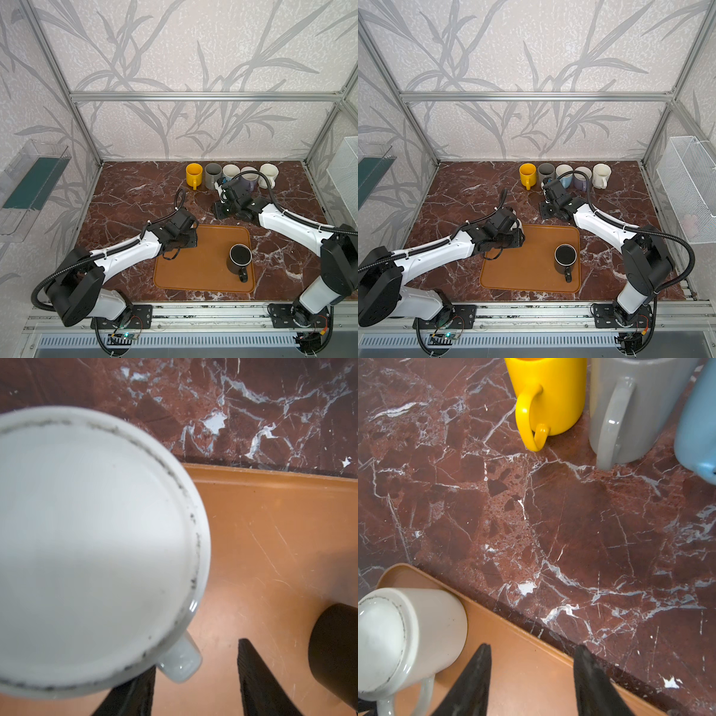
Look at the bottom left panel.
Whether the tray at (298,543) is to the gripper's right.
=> Yes.
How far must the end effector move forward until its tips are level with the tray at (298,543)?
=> The tray at (298,543): 10.6 centimetres.
